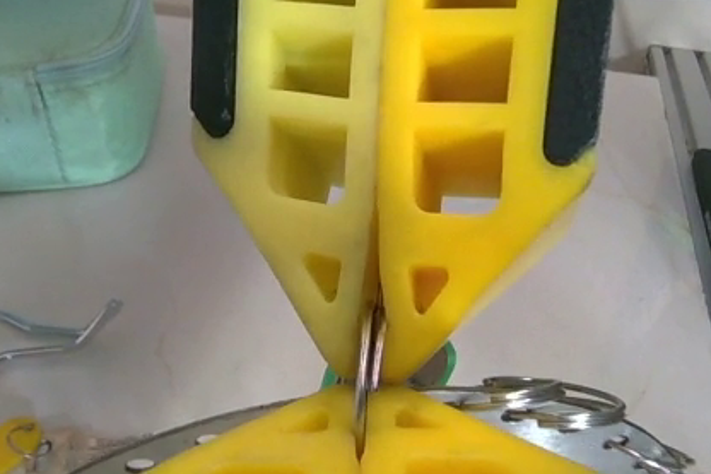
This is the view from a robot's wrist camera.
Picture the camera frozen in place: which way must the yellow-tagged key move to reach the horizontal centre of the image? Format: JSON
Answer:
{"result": "right"}
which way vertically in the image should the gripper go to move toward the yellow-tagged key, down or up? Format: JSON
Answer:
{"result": "down"}
